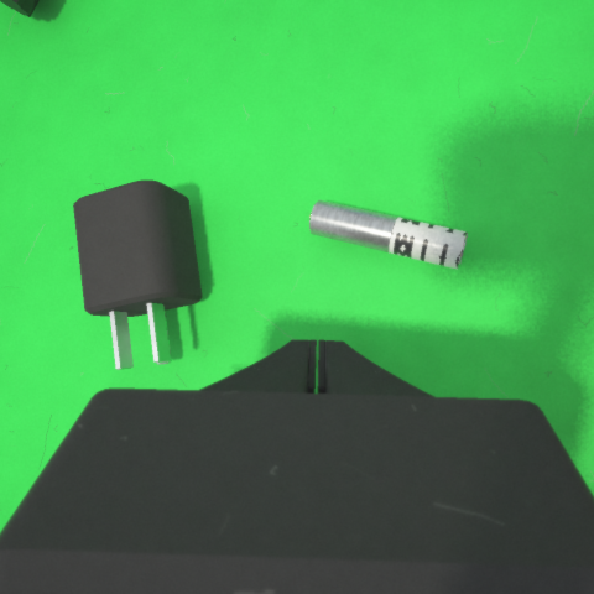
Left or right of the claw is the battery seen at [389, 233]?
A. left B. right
B
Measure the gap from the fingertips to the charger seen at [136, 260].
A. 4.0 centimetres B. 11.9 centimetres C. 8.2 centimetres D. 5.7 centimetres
D
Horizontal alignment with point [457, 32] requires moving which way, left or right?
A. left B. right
B
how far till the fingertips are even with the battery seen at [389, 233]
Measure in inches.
0.3 inches.
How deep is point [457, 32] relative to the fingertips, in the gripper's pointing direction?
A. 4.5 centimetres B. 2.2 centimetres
A
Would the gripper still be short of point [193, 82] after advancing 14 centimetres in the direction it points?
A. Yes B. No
B
